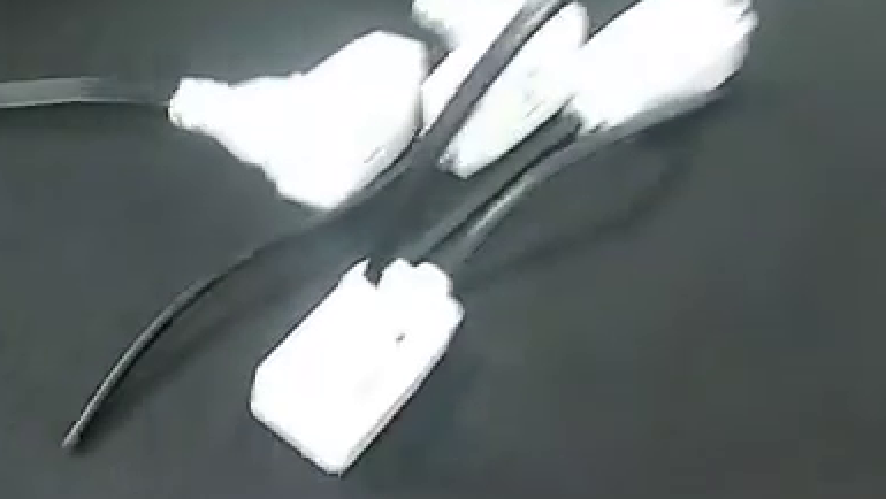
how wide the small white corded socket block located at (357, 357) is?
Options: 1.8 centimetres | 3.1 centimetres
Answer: 3.1 centimetres
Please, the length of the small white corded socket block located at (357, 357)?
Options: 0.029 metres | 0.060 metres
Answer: 0.060 metres
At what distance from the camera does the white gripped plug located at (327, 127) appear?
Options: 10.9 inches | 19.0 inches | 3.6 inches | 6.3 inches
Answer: 10.9 inches
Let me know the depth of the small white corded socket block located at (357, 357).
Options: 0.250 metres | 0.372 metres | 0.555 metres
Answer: 0.250 metres
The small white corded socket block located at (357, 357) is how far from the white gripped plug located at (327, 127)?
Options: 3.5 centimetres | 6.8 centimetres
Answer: 6.8 centimetres
